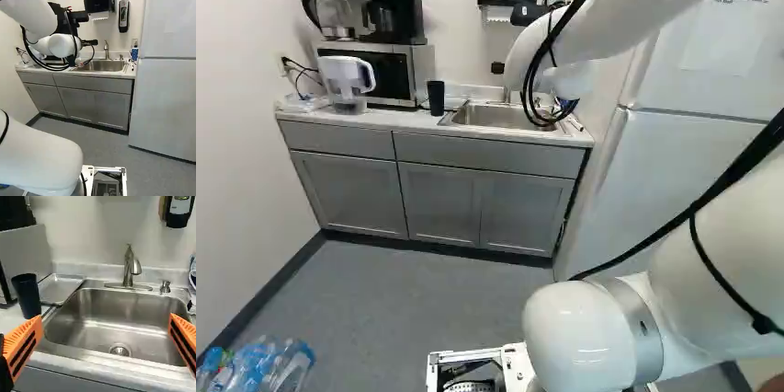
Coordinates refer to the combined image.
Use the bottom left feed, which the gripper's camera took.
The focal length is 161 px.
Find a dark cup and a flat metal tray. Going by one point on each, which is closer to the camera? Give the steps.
Dark cup: pixel (27, 297), depth ≈ 59.9 cm
Flat metal tray: pixel (58, 289), depth ≈ 87.4 cm
Comparison: 59.9 < 87.4
Closer to the camera: dark cup
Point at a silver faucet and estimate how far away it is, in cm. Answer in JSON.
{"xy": [131, 268], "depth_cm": 78.2}
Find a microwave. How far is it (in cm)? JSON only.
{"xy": [20, 259], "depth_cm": 73.6}
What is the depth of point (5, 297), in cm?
67.4
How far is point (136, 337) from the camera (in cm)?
81.4
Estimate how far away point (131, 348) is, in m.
0.768
